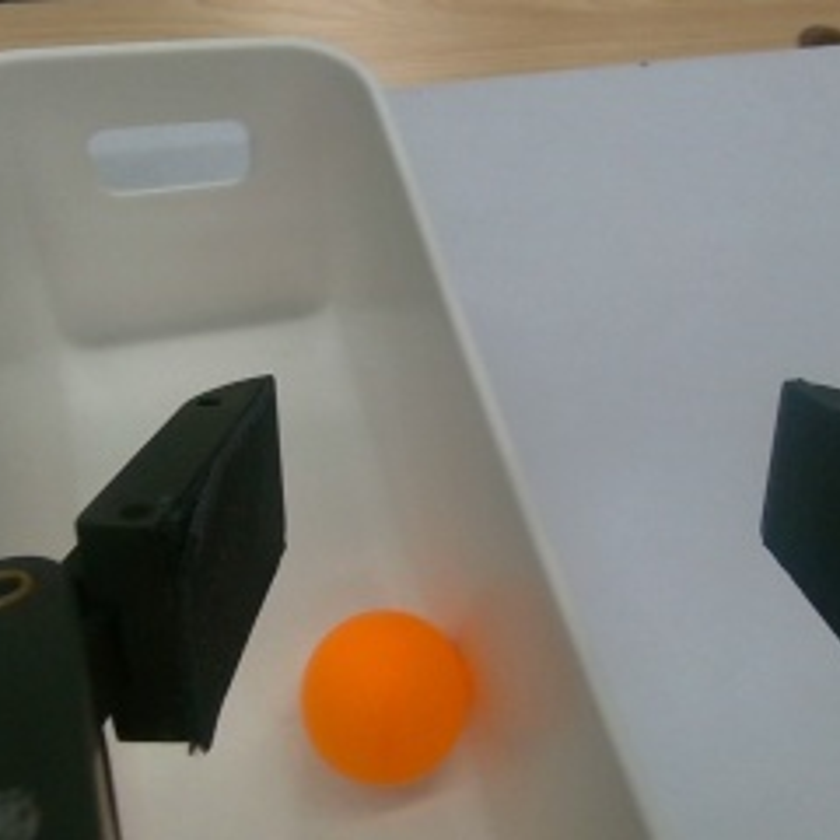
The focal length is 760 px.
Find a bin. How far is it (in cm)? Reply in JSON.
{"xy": [5, 229], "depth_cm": 19.1}
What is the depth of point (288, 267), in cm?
24.2
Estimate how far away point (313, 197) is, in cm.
22.4
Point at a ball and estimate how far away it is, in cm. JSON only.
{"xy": [386, 694], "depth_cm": 18.2}
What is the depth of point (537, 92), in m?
0.343
